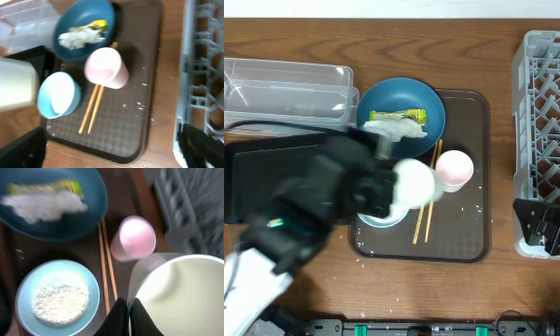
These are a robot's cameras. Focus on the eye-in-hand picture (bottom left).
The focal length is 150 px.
Input: depth of the white cup at (195, 296)
(1) 4 inches
(2) 5 inches
Output: 2
Input: Which object, point (187, 323) or point (172, 235), has more distance to the camera?
(1) point (187, 323)
(2) point (172, 235)
Output: 2
Input: What's the z-distance of point (24, 263) from the camera?
(1) 8 inches
(2) 5 inches
(3) 11 inches
(4) 4 inches
Output: 3
Input: distance from camera to point (174, 323)?
(1) 9 inches
(2) 3 inches
(3) 15 inches
(4) 5 inches
Output: 4
